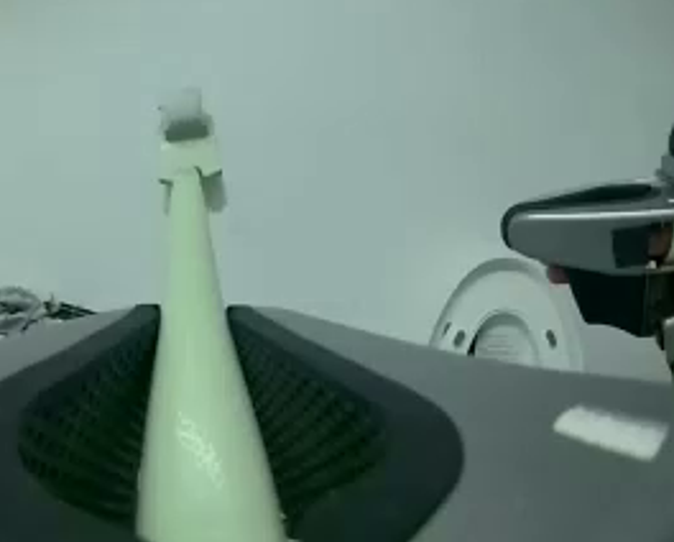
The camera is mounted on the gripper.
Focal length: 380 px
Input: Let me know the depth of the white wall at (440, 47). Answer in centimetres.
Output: 98.8
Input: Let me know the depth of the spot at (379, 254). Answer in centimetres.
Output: 111.3
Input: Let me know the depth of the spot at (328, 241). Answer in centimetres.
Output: 111.1
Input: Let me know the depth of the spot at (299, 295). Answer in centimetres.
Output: 114.8
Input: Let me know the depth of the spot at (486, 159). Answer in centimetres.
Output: 105.1
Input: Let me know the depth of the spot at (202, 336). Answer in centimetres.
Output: 10.4
